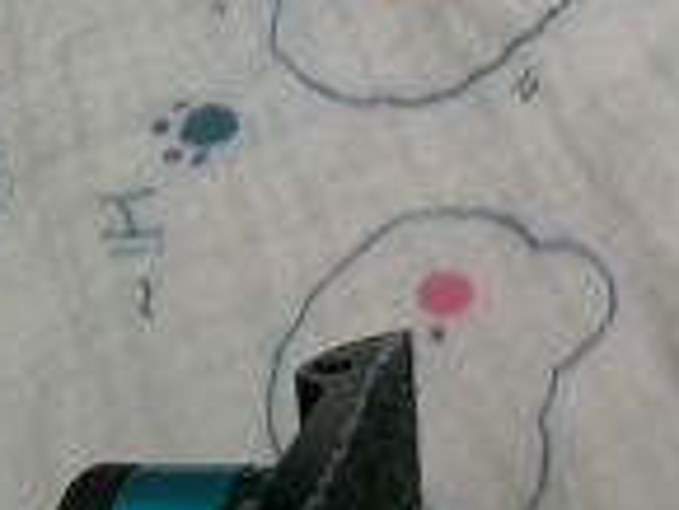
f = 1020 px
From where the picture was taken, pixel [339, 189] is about 7.0 in away.
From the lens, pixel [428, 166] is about 6.9 in away.
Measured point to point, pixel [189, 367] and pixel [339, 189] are 1.6 in apart.
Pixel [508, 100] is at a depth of 7.1 in.
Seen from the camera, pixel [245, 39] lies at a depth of 8.3 in.
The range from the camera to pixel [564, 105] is 6.9 in.
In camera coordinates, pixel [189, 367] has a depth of 6.4 in.
